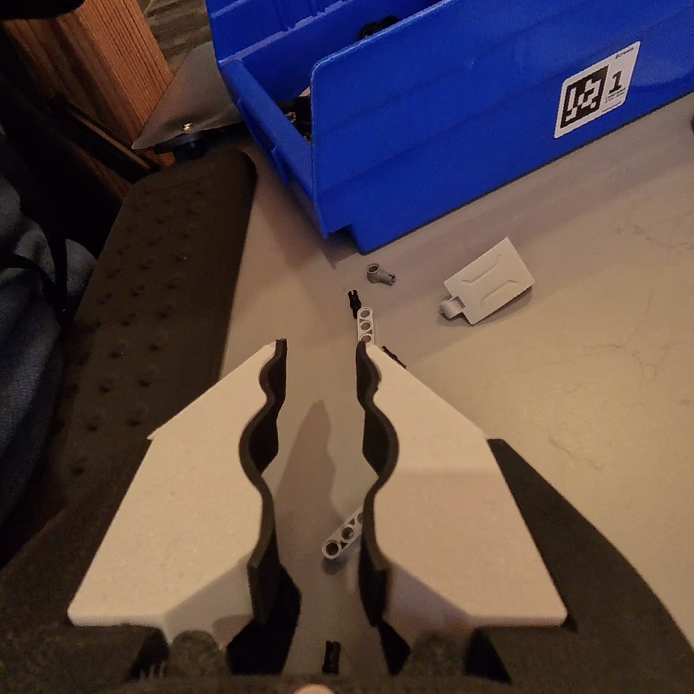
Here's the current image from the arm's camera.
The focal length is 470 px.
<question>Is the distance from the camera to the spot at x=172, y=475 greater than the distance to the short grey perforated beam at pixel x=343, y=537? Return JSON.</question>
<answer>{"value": false}</answer>
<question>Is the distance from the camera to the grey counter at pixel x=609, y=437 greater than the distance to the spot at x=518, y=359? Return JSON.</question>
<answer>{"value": false}</answer>
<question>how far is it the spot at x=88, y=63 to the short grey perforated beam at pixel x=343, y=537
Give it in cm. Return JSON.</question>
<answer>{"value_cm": 60.0}</answer>
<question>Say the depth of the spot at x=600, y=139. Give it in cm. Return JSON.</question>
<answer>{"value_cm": 28.3}</answer>
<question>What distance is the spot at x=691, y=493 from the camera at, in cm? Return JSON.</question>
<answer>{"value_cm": 16.0}</answer>
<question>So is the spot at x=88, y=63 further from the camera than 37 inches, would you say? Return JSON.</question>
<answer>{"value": false}</answer>
